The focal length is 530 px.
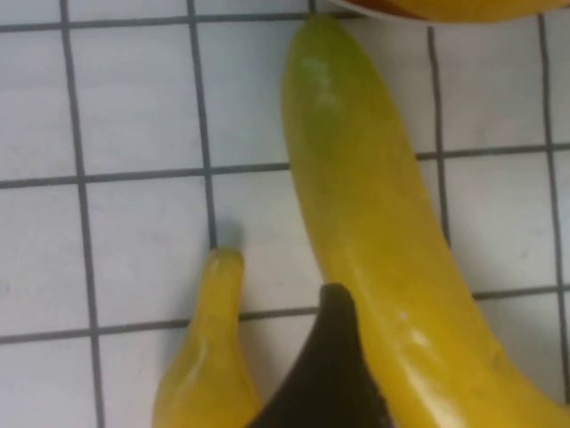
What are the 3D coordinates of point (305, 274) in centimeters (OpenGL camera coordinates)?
(1.0, -1.9, -18.9)

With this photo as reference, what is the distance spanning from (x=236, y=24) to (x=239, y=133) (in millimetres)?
38

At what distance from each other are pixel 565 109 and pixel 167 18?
148 millimetres

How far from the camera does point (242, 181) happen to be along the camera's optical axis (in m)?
0.184

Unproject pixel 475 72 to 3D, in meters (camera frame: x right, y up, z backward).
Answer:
(0.072, 0.054, -0.196)

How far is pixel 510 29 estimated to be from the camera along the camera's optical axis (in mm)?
197

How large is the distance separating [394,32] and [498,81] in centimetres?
4.3

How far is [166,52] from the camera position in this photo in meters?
0.181

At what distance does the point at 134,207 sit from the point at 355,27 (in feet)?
0.329

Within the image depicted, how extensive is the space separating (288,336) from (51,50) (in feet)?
0.413

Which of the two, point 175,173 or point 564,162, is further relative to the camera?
point 564,162

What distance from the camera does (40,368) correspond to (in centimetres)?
18.3

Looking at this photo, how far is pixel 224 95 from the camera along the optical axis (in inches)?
7.20

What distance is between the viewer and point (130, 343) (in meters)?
0.186

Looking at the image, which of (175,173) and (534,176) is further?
(534,176)

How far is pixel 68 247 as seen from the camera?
0.598 feet

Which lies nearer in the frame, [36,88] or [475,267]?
[36,88]

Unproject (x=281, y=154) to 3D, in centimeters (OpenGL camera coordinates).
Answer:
(0.2, 2.3, -18.8)

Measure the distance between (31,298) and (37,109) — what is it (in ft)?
0.208

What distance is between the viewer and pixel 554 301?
0.204 meters

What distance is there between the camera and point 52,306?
0.601 feet
